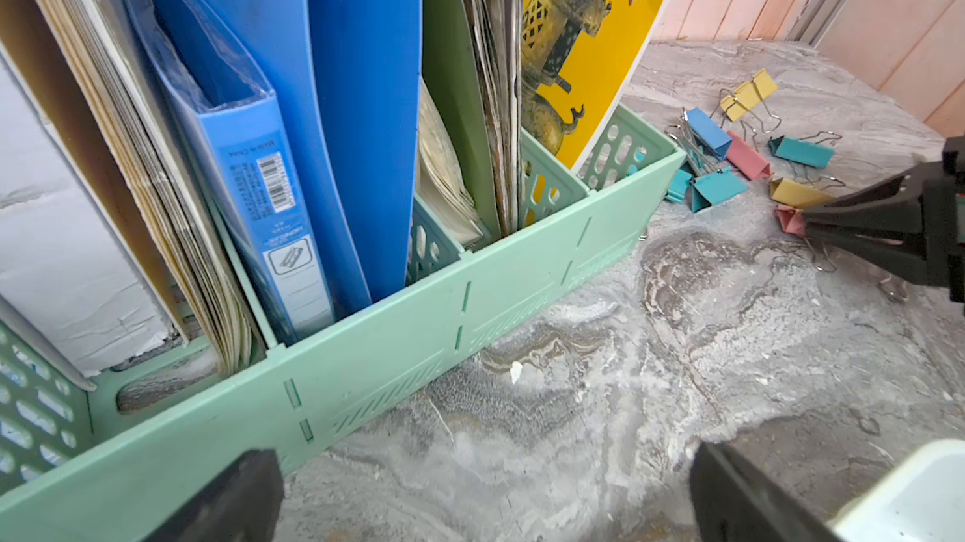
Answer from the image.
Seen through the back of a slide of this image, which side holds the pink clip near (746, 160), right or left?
left
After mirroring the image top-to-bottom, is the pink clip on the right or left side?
right
